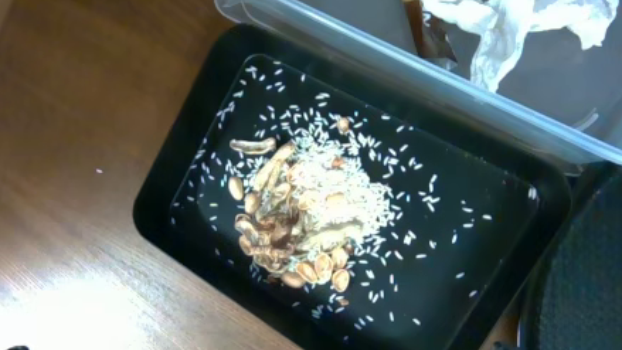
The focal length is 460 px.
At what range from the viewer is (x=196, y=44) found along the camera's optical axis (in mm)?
411

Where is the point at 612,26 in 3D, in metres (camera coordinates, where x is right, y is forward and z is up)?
(0.199, 0.332, 0.098)

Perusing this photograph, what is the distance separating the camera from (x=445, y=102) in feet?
1.054

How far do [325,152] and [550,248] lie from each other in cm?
17.1

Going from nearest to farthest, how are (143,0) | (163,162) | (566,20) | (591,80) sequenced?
(566,20) → (591,80) → (163,162) → (143,0)

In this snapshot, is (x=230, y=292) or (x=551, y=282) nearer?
(x=551, y=282)

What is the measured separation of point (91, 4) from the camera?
44.4 cm

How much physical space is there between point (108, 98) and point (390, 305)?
12.47 inches

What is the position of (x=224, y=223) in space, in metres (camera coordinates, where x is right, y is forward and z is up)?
(-0.074, 0.384, -0.041)

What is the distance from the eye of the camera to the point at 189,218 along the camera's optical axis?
39.3 cm

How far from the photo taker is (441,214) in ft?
1.131

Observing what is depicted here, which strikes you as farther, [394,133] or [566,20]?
[394,133]

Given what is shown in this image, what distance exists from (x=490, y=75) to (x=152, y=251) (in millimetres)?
305

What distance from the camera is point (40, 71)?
45.2 centimetres

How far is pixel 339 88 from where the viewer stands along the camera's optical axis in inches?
14.60

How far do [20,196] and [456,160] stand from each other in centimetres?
41.8

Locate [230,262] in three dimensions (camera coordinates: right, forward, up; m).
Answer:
(-0.069, 0.380, -0.074)

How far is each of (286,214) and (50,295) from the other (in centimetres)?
26.3

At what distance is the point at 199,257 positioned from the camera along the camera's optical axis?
384mm

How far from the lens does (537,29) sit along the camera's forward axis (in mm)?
307

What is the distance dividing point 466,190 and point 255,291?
180 mm

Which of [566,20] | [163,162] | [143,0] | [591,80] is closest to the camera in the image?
[566,20]

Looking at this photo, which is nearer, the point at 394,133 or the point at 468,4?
the point at 468,4
